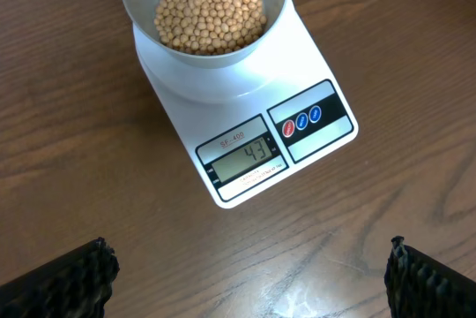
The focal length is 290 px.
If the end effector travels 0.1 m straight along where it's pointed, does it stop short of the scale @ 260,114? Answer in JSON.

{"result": true}

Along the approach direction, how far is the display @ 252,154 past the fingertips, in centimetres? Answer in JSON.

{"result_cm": 16.2}

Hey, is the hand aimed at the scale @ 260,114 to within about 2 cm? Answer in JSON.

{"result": true}

